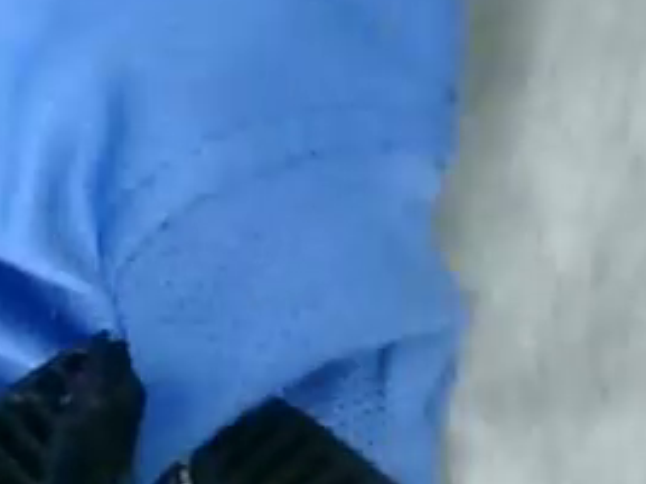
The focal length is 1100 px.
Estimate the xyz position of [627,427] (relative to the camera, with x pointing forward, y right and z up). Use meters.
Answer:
(0.182, 0.048, -0.030)

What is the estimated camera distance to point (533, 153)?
14.6cm

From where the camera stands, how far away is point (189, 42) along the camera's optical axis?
0.420ft

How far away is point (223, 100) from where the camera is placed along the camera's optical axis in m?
0.129

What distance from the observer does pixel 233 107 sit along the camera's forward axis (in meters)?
0.129

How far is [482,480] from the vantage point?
18.8 centimetres

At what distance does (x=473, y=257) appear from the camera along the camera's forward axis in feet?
0.515

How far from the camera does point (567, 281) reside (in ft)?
0.528

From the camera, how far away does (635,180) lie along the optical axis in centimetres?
15.0

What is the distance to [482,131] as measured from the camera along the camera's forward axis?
139mm
